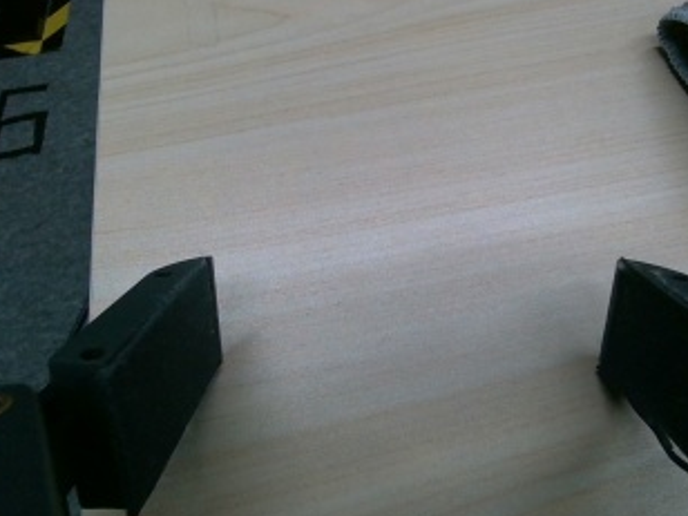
farther from camera: pixel x=494, y=25 than pixel x=389, y=356?
(A) No (B) Yes
Answer:
B
pixel x=626, y=41 further from lens than pixel x=121, y=434
(A) Yes (B) No
Answer:
A
Estimate the camera's range to pixel x=427, y=255.
(A) 18.9 cm (B) 11.5 cm (C) 7.0 cm
Answer:
B
What's the distance from my viewpoint to pixel x=50, y=400?
(A) 6.3 cm (B) 4.4 cm
Answer:
A
